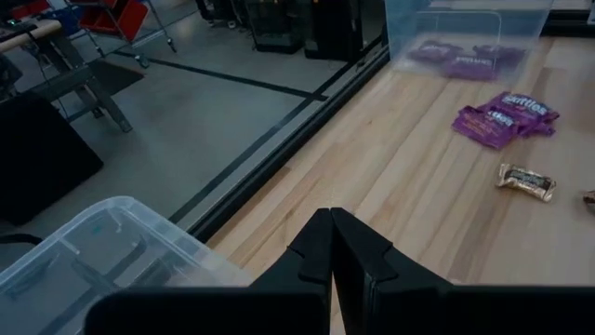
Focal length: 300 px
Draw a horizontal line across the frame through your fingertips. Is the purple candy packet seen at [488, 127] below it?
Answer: no
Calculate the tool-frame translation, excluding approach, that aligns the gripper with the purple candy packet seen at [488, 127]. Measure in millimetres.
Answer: 240mm right / 26mm down
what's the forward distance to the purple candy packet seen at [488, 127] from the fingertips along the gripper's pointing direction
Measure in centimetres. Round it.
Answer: 30cm
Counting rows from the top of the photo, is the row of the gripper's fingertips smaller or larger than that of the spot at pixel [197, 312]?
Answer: smaller
